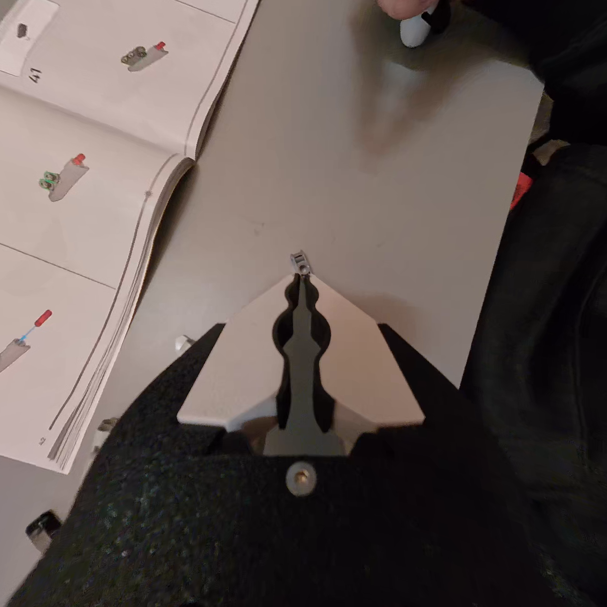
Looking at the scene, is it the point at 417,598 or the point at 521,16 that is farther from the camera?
the point at 521,16

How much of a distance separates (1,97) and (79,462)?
7.83 inches

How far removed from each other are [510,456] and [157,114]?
0.991 feet

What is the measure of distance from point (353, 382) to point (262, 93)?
190 mm

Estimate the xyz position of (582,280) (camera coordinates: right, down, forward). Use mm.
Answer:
(186, -15, 169)

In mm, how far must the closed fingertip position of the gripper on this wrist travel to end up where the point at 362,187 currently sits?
75

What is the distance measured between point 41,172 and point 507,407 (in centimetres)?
30.3

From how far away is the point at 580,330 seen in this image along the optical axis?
15.7 centimetres

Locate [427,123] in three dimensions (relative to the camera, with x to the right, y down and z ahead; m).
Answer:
(0.085, -0.124, 0.175)

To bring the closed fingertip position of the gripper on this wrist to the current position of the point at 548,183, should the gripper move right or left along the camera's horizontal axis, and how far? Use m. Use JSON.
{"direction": "right", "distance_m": 0.198}

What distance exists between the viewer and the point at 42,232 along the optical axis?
0.139 meters

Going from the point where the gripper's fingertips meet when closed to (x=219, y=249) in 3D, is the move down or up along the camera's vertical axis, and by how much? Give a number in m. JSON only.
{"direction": "up", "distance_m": 0.018}

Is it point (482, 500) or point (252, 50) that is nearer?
point (482, 500)

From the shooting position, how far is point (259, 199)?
0.528 ft

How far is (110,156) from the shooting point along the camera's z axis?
0.447 feet

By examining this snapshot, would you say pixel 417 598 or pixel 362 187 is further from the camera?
pixel 362 187

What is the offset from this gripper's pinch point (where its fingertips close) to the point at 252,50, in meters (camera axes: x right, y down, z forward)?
(-0.034, -0.153, 0.016)

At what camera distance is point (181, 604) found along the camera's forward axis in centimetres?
3.6

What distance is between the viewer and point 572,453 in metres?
0.147

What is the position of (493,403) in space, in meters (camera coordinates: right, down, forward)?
(0.126, 0.066, 0.168)

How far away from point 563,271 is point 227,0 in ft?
0.956

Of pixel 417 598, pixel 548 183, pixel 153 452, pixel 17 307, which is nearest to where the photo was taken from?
pixel 417 598

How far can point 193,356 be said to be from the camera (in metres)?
0.082

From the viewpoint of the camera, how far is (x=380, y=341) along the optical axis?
0.291 feet

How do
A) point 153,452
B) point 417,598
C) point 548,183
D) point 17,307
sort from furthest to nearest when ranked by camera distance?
point 548,183, point 17,307, point 153,452, point 417,598

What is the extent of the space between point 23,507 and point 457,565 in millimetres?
210

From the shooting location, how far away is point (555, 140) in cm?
24.1
